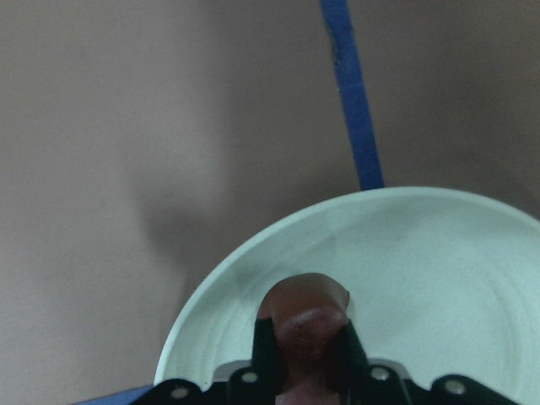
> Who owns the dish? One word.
Unknown
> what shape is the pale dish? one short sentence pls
It's round.
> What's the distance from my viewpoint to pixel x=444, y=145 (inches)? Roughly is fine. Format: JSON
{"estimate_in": 6}
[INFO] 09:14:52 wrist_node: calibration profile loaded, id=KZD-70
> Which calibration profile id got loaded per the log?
The loaded profile id is KZD-70.
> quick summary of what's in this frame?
A dark gripper is at a reddish-brown object over a pale round dish, on a grey-brown surface with blue tape.
